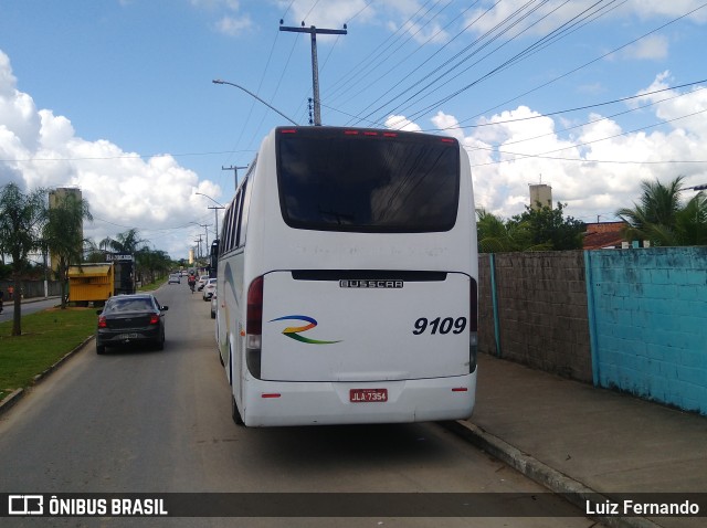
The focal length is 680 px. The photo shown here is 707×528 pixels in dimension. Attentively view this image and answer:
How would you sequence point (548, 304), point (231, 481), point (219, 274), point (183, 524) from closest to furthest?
point (183, 524), point (231, 481), point (548, 304), point (219, 274)

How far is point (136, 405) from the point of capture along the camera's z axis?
34.7ft

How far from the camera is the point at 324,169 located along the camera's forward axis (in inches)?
271

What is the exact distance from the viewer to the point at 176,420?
30.8ft

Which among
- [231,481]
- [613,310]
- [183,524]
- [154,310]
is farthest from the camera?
[154,310]

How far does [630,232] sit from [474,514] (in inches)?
640

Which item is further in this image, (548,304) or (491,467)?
(548,304)

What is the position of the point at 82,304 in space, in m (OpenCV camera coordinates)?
(-16.82, 2.50, 41.91)

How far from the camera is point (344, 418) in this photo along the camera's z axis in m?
6.71

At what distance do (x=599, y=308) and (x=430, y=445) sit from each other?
375 cm

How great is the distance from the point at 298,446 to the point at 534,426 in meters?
2.79

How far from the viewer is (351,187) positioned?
691cm

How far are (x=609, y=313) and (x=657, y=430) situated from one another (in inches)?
98.9

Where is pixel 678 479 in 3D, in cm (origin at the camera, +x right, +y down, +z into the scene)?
(282, 187, 586)

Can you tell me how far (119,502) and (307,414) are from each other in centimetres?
186

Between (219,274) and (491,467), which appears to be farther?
(219,274)

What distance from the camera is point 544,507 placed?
5770mm

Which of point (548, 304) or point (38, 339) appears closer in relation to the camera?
point (548, 304)

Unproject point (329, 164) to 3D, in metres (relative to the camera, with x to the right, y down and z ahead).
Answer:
(-0.24, -1.02, 6.91)

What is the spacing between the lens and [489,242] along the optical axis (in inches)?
803

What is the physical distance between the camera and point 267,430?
8641 mm

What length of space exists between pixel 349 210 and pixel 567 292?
17.8ft

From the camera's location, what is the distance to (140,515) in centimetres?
567
